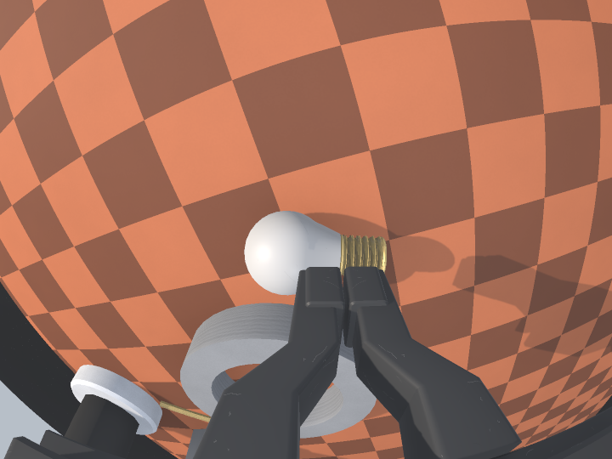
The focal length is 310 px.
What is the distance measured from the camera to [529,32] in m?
0.083

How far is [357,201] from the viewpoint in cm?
12.3

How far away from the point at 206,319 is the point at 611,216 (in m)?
0.245

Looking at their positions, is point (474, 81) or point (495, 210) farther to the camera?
point (495, 210)

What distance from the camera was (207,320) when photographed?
0.518 ft

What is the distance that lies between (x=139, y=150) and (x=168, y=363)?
146mm

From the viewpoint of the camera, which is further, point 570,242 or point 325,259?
point 570,242

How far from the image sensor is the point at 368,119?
0.107 meters

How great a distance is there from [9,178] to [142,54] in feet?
0.394

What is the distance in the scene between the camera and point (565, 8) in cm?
7.3

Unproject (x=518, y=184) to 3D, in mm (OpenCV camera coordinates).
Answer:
(95, -20, 115)

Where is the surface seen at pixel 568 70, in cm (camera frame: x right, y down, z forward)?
(11.4, -6.9, 8.7)

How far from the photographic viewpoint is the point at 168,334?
0.554 ft

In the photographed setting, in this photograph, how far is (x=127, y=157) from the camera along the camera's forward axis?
0.116 metres

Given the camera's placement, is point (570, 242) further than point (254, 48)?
Yes

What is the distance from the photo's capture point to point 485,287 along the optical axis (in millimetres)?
143

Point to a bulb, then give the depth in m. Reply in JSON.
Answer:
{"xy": [303, 248], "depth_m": 0.103}
